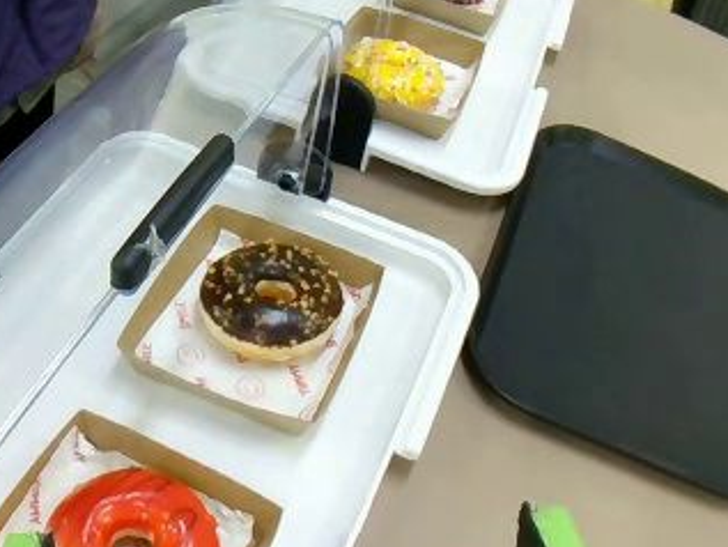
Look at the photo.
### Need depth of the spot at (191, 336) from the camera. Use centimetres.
around 52 cm

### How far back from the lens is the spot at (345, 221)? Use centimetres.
around 60 cm

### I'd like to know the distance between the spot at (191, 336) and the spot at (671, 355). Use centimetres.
around 36 cm

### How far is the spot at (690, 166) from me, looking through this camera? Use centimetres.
around 79 cm

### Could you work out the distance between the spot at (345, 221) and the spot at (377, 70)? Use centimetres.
around 19 cm

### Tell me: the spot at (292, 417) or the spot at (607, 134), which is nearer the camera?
the spot at (292, 417)

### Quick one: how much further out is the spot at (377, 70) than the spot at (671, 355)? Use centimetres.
around 10 cm

